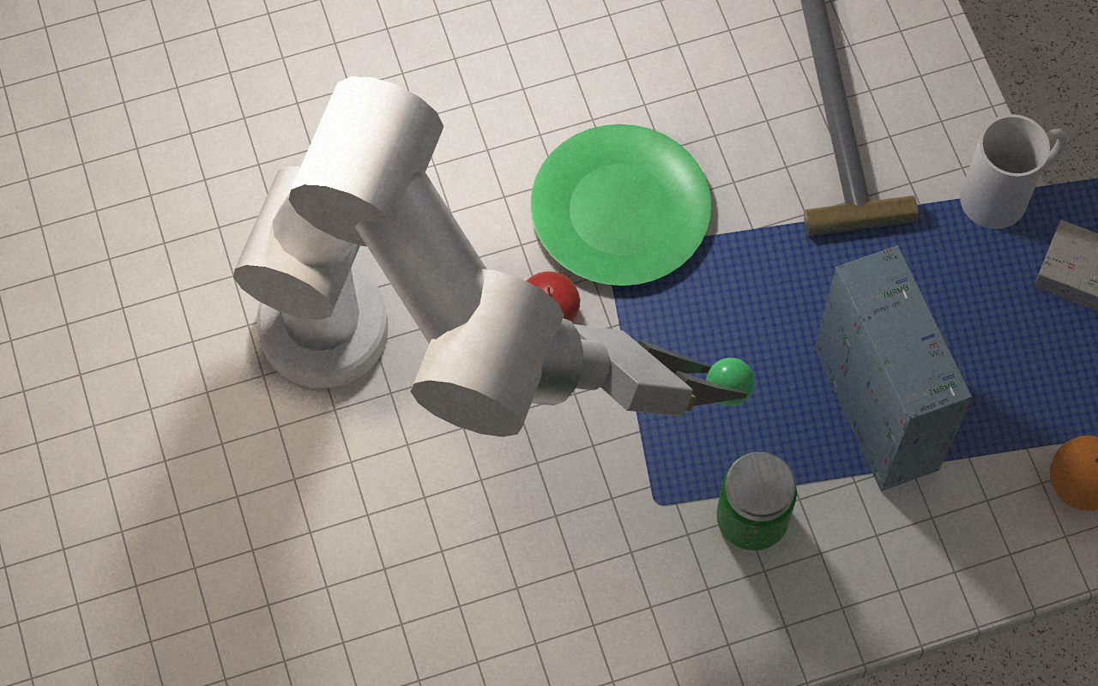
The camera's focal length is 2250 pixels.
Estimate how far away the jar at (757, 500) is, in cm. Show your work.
Physical span ≈ 6.7 cm
Endpoints: (721, 492), (792, 509)
Span in the image = √((792 − 721)² + (509 − 492)²) = 73 px
Depth = focal length × physical span / span in the image = 2250 × 6.7 / 73 = 206.5 cm
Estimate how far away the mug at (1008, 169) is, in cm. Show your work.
Physical span ≈ 6.9 cm
Endpoints: (976, 149), (1035, 186)
Span in the image = √((1035 − 976)² + (186 − 149)²) = 70 px
Depth = focal length × physical span / span in the image = 2250 × 6.9 / 70 = 221.8 cm
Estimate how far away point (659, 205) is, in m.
2.262
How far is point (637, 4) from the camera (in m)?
2.362
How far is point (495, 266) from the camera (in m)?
2.242
